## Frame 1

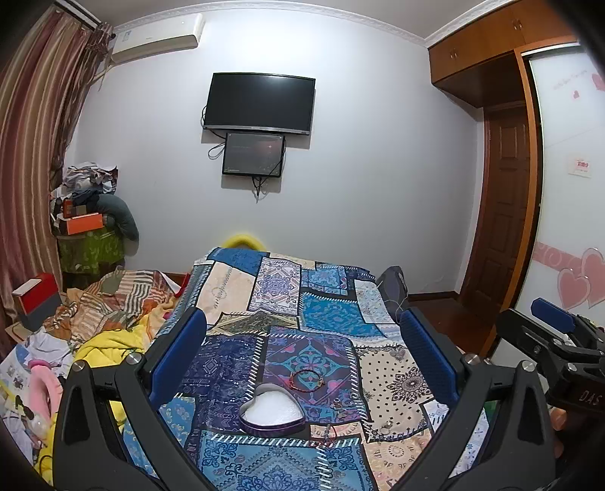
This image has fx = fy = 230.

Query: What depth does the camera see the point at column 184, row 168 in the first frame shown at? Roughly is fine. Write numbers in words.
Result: five feet
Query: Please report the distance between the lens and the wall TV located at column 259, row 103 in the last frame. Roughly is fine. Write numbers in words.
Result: four feet
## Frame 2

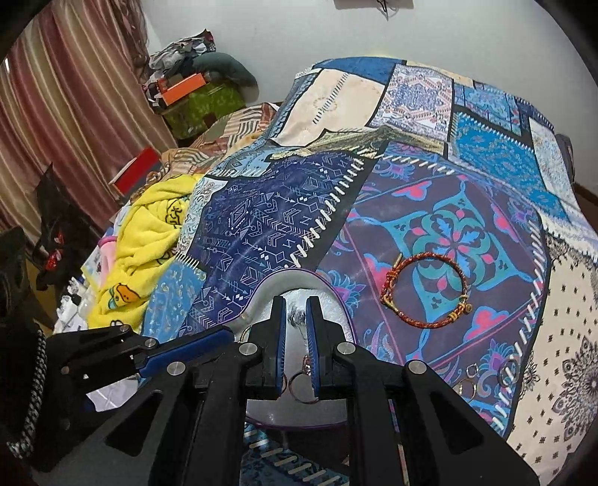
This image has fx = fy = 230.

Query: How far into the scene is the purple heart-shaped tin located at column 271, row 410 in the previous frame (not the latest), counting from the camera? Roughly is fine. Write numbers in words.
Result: one foot
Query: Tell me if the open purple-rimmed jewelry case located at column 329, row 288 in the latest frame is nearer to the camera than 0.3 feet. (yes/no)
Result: no
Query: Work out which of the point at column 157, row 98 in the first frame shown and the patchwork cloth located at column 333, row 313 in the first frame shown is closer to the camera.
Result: the patchwork cloth located at column 333, row 313 in the first frame shown
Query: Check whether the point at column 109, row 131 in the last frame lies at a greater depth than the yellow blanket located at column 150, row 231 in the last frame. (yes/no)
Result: yes
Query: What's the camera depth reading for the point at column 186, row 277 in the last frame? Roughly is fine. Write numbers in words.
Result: one foot
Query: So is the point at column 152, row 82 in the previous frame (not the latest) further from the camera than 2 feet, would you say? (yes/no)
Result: yes
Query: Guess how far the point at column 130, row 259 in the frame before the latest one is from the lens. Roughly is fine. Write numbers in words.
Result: five feet
